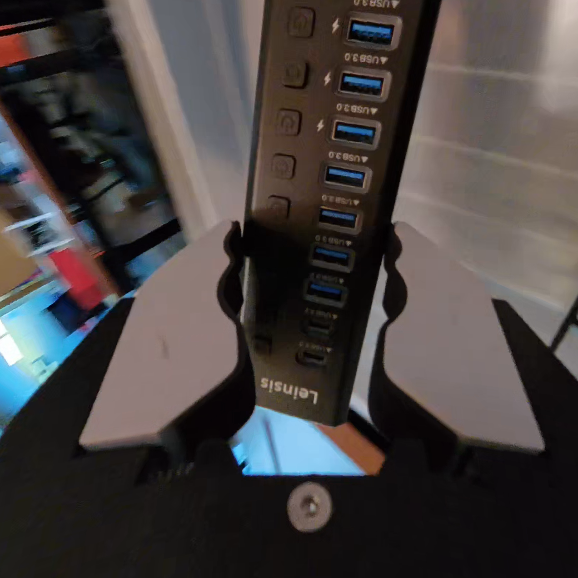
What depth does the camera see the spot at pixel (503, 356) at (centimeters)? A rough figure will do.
Roughly 7 cm from the viewpoint.

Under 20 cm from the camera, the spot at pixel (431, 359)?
Yep

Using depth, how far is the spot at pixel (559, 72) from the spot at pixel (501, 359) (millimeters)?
Roughly 121 mm.

